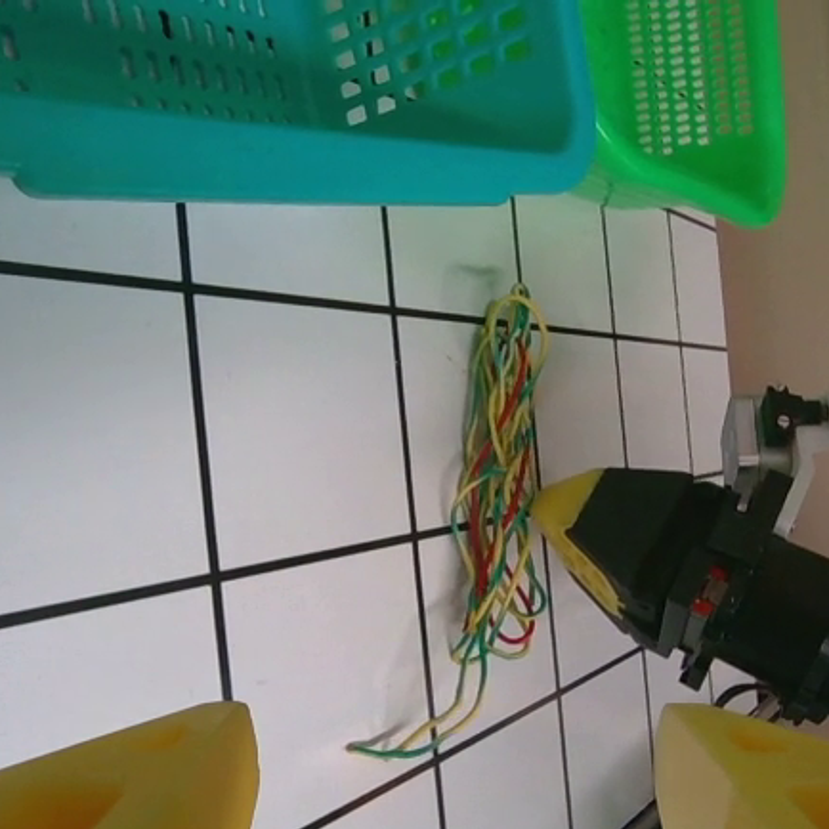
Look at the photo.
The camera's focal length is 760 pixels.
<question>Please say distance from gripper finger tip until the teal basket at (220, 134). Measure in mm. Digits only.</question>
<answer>122</answer>
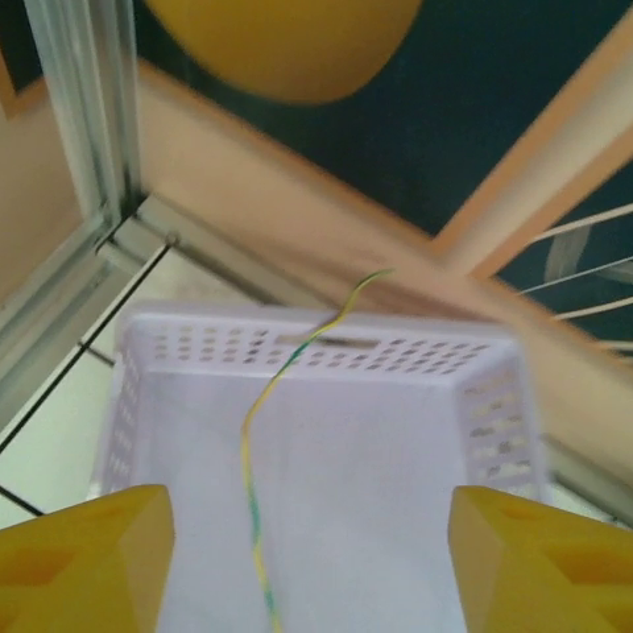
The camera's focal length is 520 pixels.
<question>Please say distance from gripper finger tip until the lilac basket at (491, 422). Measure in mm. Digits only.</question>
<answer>293</answer>
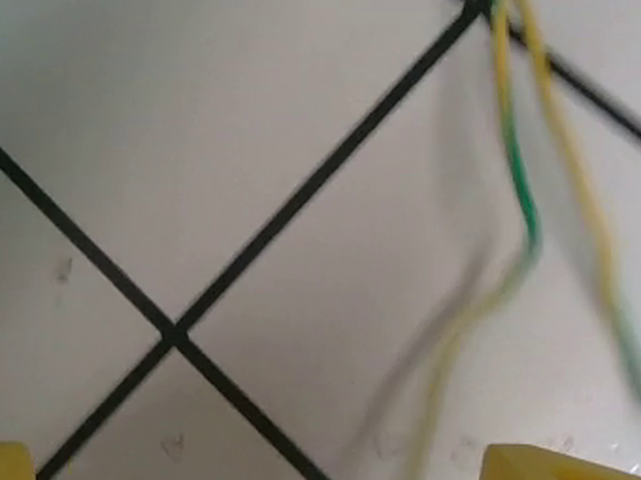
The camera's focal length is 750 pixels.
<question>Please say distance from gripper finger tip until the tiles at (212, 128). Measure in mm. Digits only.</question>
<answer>95</answer>
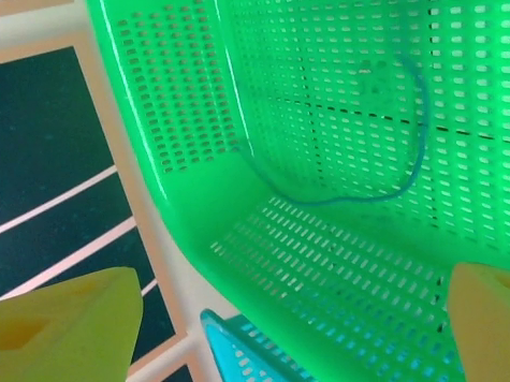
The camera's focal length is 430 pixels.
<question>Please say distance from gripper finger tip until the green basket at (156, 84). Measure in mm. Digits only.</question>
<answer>273</answer>
